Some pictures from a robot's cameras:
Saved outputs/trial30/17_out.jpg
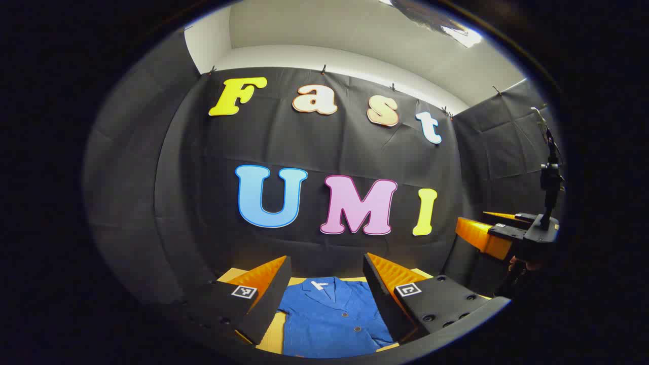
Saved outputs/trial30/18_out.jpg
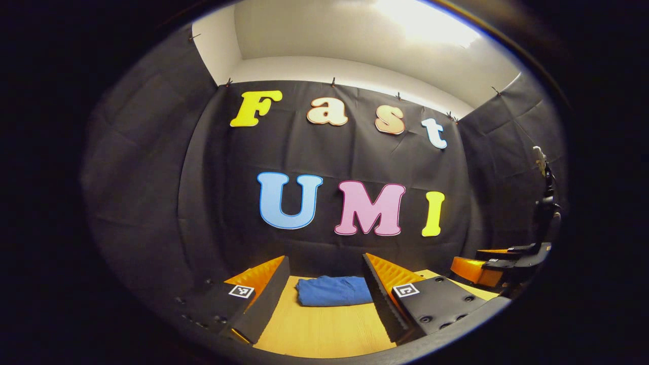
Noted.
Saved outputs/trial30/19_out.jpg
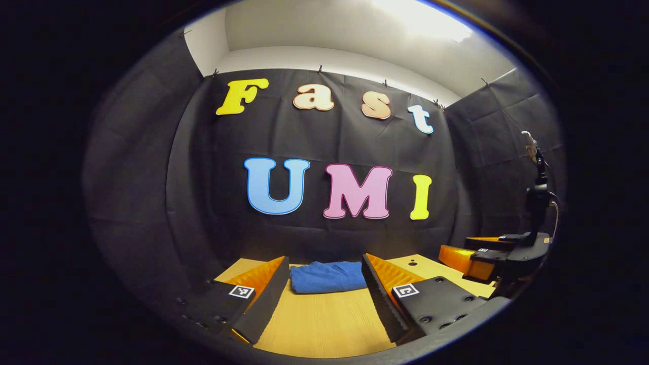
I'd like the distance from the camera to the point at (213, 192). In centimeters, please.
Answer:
The point at (213, 192) lies at roughly 69 cm from the camera.
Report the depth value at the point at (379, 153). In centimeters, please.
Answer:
The point at (379, 153) is at a depth of 78 cm.
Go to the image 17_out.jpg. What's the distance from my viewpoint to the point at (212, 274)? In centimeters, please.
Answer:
The camera is separated from the point at (212, 274) by 62 cm.
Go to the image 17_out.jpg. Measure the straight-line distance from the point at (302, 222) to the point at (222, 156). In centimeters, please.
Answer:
The 3D distance between the point at (302, 222) and the point at (222, 156) comes to 51 cm.
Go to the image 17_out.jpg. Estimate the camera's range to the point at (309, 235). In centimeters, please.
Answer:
The point at (309, 235) appears at a camera distance of 67 cm.
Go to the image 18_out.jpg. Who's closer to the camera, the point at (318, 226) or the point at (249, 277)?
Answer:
Of the point at (318, 226) and the point at (249, 277), nearest the camera position is the point at (249, 277).
